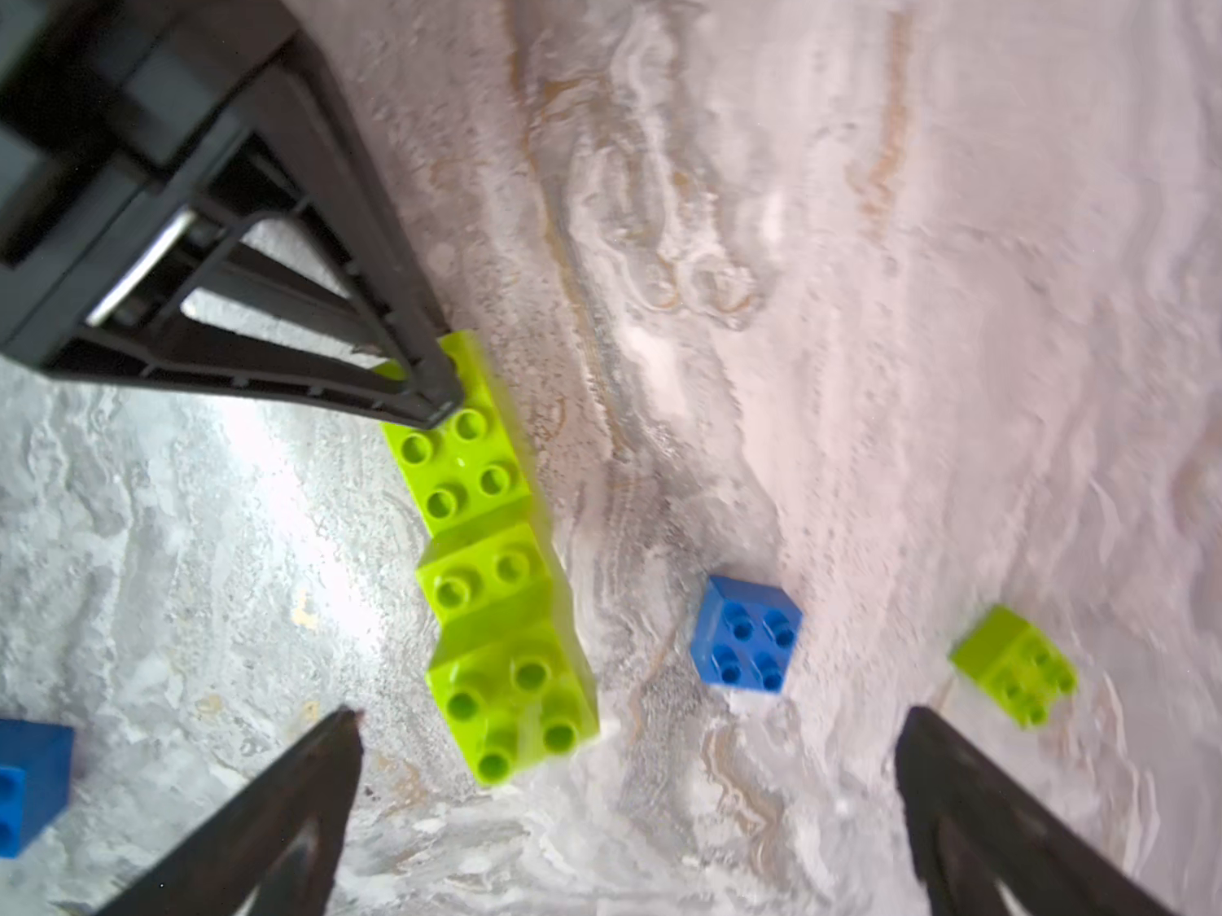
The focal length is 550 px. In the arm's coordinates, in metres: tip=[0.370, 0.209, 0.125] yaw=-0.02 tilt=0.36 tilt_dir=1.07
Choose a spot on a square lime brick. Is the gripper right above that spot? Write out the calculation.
Square lime brick: pixel (514, 688)
Going straight down, the gripper lands at: (572, 526)
Gap right in the image ≈ -0.020 m
Gap up in the image ≈ -0.009 m
Image right, in the arm's axes = (cos(yaw), sin(yaw)) = (cos(-0.02), sin(-0.02)) = (1.000, -0.020)
Image up, in the arm's axes = (-sin(yaw), cos(yaw)) = (0.020, 1.000)
Move = gap right * image right + gap up * image up = -0.020 * (1.000, -0.020) + (-0.009) * (0.020, 1.000) = (-0.020, -0.009) m
Target = tip + move = (0.370, 0.209) + (-0.020, -0.009) = (0.350, 0.200) m
Distance to move = sqrt((-0.020)^2 + (-0.009)^2) = 0.022 m
Lined up (within 0.02 m)? 0.022 >= 0.02, so no
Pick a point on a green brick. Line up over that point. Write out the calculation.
Green brick: pixel (1007, 654)
Going straight down, the gripper lands at: (572, 526)
Gap right in the image ≈ 0.169 m
Gap up in the image ≈ -0.050 m
Image right, in the arm's axes = (cos(yaw), sin(yaw)) = (cos(-0.02), sin(-0.02)) = (1.000, -0.020)
Image up, in the arm's axes = (-sin(yaw), cos(yaw)) = (0.020, 1.000)
Move = gap right * image right + gap up * image up = 0.169 * (1.000, -0.020) + (-0.050) * (0.020, 1.000) = (0.168, -0.053) m
Target = tip + move = (0.370, 0.209) + (0.168, -0.053) = (0.538, 0.156) m
Distance to move = sqrt(0.168^2 + (-0.053)^2) = 0.176 m
Already lined up (within 0.02 m)? 0.176 >= 0.02, so no
